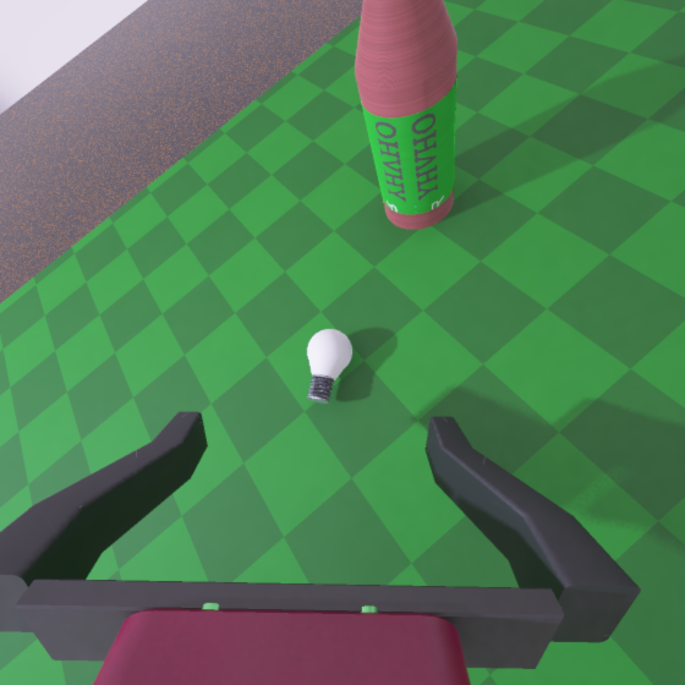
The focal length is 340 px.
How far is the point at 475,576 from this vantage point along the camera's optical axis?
6.13 inches

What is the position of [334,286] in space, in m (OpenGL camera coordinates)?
(-0.006, 0.039, -0.238)

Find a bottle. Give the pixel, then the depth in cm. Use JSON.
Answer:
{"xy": [410, 105], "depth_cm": 15.9}

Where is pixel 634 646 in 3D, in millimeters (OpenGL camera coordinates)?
(115, -120, -134)

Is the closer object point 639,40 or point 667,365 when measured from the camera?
point 667,365

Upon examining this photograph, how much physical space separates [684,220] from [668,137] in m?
0.064

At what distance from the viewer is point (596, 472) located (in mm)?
158

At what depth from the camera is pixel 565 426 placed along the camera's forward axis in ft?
0.552

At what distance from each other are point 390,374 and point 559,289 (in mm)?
108

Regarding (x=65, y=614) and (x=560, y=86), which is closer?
(x=65, y=614)

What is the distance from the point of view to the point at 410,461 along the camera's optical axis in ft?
0.596

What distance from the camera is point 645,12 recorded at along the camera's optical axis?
0.833ft

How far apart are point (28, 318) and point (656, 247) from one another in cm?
49.0

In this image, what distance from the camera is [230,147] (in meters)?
0.334

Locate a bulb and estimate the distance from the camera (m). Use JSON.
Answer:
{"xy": [327, 362], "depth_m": 0.192}

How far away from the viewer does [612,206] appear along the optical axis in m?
0.204

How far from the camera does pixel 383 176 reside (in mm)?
207

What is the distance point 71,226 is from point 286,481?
2.556 m

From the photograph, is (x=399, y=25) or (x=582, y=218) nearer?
(x=399, y=25)
